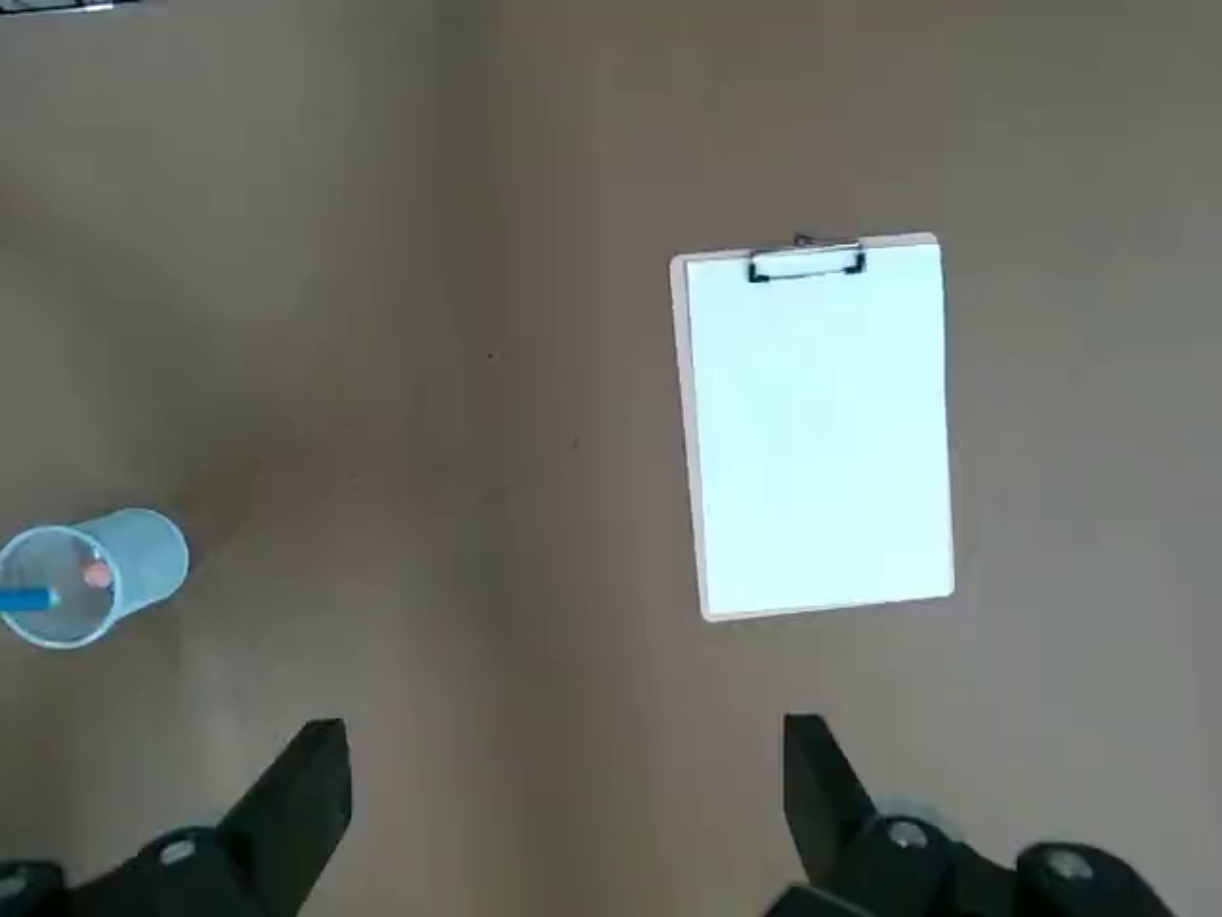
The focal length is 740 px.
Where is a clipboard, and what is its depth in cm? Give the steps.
Location: (820, 426)
Edge pixels: (803, 237), (835, 608)
Span in the image = sqrt((835 - 803)^2 + (608 - 237)^2) = 372 px
Real span ≈ 31.2 cm
Depth = focal length * real span / span in the image = 740 * 31.2 / 372 = 62.1 cm
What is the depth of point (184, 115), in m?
0.580
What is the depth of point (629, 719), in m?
0.642
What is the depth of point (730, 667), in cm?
63.9
